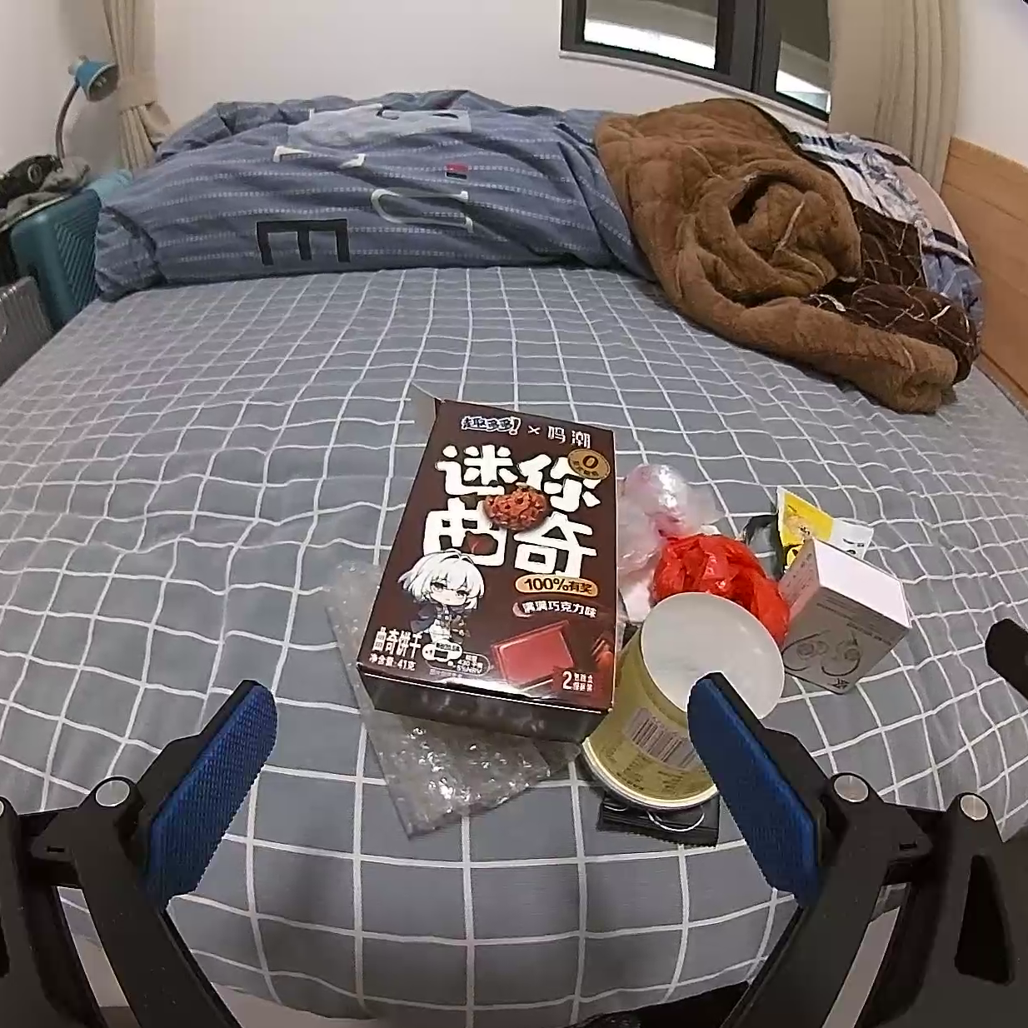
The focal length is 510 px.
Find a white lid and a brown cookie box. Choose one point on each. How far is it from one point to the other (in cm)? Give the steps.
White lid: at (713, 645), depth ≈ 18.7 cm
Brown cookie box: at (501, 574), depth ≈ 19.7 cm
Offset in the image plane ≈ 8.9 cm
Depth offset = 19.7 − 18.7 = 1.0 cm
Distance = √(offset in the image plane² + depth offset²) = √(8.9² + 1.0²) = 9.0 cm
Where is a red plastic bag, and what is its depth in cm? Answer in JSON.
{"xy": [721, 571], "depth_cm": 23.4}
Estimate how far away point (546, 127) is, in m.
0.658
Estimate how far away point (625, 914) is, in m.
0.177
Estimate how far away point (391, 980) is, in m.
0.161
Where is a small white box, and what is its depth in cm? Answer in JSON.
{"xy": [846, 621], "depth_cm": 22.0}
